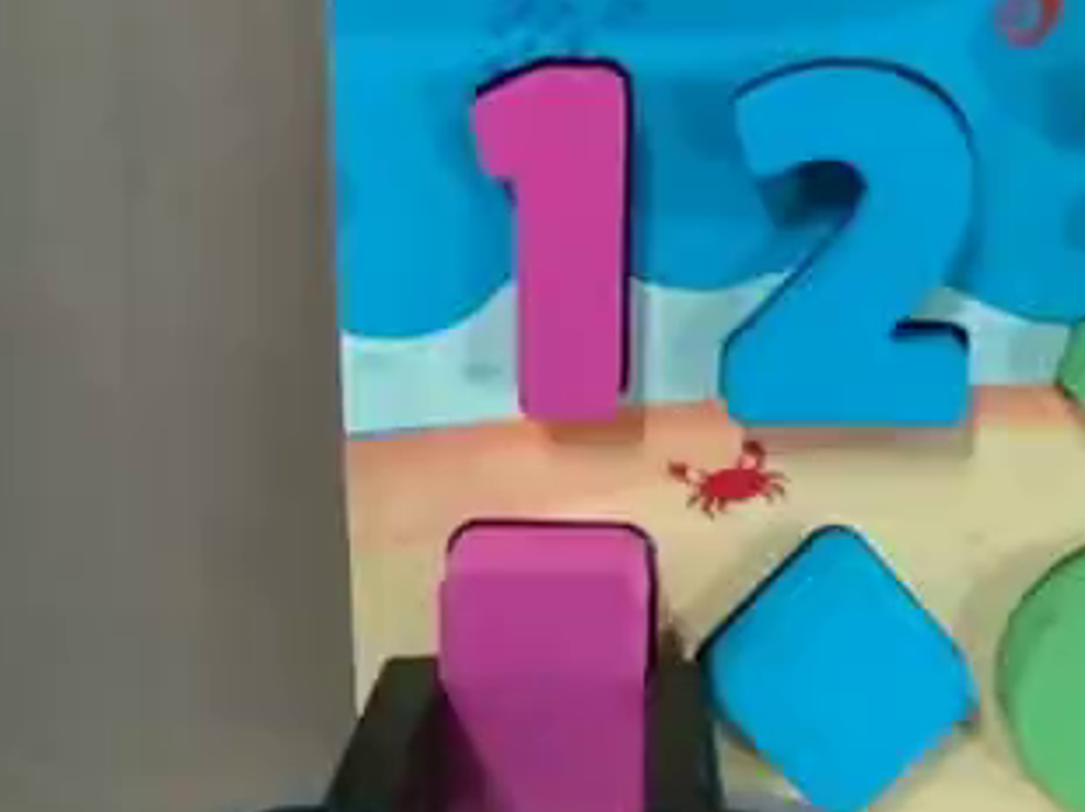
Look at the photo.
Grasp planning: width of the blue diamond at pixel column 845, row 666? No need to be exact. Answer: 26 mm
